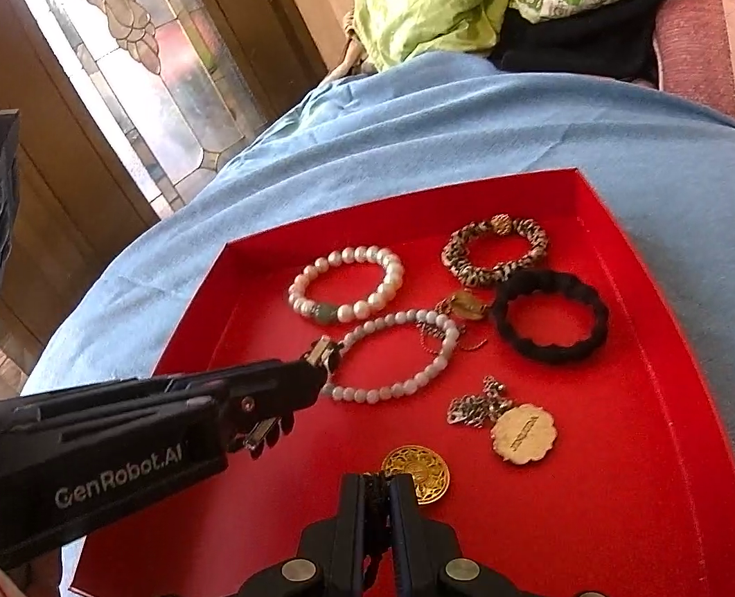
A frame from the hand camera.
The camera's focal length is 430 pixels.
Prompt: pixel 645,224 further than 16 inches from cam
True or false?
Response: False

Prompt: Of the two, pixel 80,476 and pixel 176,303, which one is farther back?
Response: Pixel 176,303

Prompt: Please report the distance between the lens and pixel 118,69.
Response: 28.3 inches

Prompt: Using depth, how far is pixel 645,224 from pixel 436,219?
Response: 5.2 inches

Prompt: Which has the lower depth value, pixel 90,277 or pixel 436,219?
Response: Pixel 436,219

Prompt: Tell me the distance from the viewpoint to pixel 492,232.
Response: 9.6 inches

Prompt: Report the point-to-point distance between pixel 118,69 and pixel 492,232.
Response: 35.9 inches

